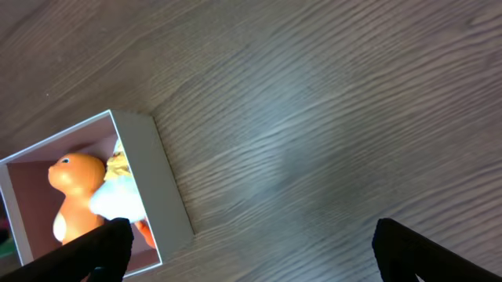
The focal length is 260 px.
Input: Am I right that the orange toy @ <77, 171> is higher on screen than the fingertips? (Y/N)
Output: Y.
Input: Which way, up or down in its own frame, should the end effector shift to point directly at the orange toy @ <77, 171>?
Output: In the gripper frame, pointing straight at the orange toy @ <77, 171> requires the gripper to move down.
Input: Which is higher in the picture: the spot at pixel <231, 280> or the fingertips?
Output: In the picture, the fingertips appear higher than the spot at pixel <231, 280>.
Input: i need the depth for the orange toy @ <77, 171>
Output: The camera is 350 mm from the orange toy @ <77, 171>.
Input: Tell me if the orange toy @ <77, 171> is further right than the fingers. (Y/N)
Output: N.
